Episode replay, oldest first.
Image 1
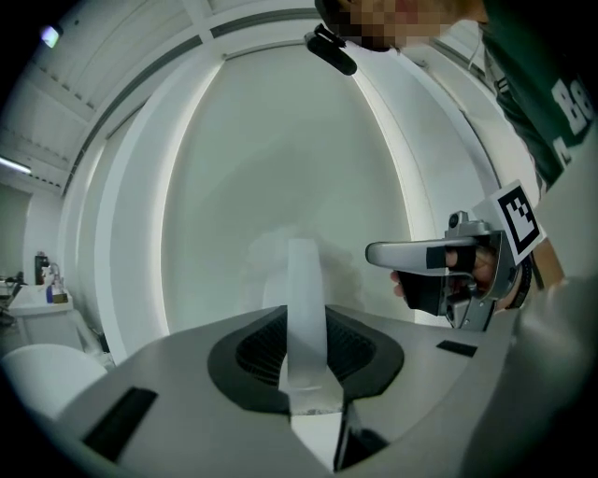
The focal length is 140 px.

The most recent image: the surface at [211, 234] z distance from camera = 0.358 m.
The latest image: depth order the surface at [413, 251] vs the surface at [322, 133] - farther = The surface at [322, 133].
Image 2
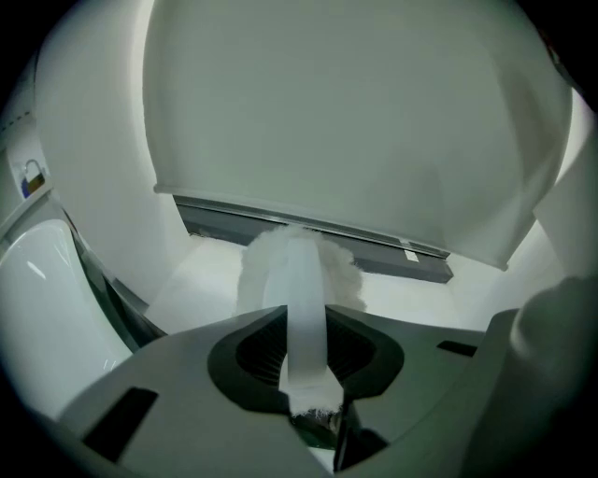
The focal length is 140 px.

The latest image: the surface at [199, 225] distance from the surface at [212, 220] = 0.044 m.
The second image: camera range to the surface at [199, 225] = 0.369 m.
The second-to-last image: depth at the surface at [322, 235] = 0.334 m.
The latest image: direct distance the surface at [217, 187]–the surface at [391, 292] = 0.619 m.
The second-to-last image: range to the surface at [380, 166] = 0.339 m.
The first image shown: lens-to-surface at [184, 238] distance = 0.362 m.
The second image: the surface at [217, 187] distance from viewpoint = 0.426 m.
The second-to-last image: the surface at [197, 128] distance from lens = 0.412 m.
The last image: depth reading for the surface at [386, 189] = 0.344 m.
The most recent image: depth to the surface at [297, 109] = 0.265 m.
